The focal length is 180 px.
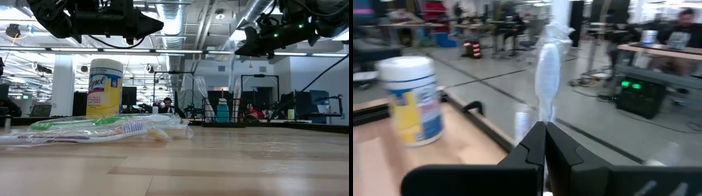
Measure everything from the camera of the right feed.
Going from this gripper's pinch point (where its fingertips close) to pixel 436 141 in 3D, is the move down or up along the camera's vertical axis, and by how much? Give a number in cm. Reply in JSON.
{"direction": "down", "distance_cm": 9.6}

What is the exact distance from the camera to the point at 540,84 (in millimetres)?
108

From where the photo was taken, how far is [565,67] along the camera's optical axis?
4374 millimetres

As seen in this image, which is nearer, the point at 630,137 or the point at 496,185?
the point at 496,185

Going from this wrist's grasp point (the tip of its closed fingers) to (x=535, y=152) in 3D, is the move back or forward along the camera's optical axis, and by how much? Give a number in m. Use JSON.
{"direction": "back", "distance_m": 0.042}

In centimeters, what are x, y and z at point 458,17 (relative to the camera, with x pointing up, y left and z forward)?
(250.9, 213.5, 545.7)

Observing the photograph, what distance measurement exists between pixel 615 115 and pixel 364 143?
247.5cm

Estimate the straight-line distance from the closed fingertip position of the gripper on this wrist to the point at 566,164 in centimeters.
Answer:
4.7

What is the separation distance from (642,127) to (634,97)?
45.0cm

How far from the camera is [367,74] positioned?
2.932 m

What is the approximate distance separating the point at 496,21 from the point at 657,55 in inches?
144.64

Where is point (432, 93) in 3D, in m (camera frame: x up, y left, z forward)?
(0.012, 0.233, 0.435)

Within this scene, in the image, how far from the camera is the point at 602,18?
3022 mm

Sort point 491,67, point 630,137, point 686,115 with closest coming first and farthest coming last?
point 630,137 → point 686,115 → point 491,67

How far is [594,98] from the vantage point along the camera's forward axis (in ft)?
9.222

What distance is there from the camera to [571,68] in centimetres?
433.5

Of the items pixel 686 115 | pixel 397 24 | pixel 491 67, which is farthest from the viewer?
pixel 397 24

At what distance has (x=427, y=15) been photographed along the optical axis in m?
5.526

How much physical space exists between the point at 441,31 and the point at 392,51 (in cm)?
558.1

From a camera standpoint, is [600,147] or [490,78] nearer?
[600,147]

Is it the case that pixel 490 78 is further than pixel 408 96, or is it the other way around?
pixel 490 78

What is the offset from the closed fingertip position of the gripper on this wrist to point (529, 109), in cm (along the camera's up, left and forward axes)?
(-12.6, -1.6, 232.2)

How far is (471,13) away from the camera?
212.25 inches

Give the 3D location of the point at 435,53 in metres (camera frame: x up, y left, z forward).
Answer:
(1.283, 2.664, 5.084)

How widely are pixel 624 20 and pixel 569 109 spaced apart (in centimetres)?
173.0

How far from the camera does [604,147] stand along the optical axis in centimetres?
176.3

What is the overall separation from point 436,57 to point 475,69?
1518mm
